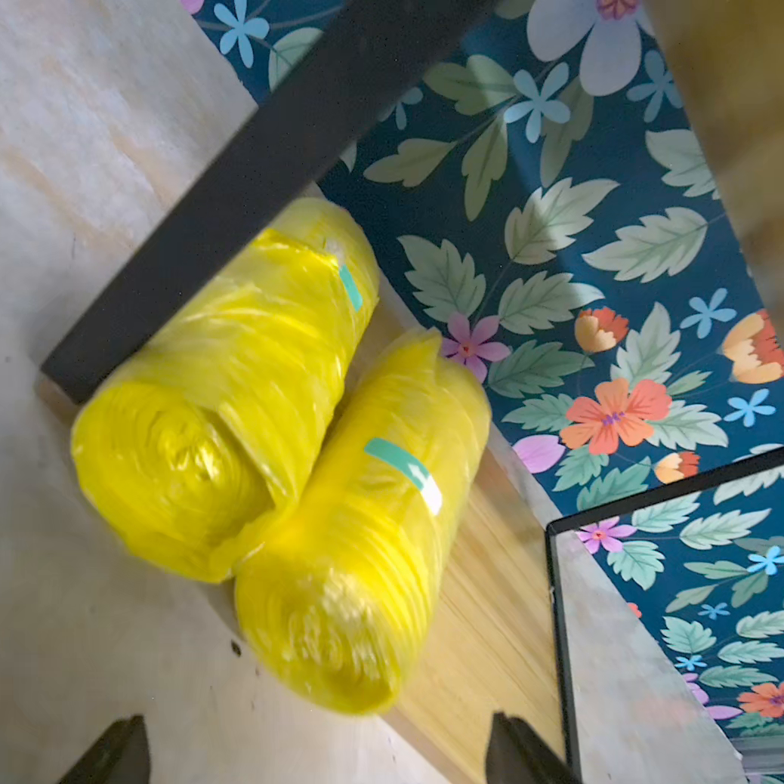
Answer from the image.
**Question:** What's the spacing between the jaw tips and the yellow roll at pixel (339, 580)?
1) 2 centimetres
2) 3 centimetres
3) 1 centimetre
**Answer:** 2) 3 centimetres

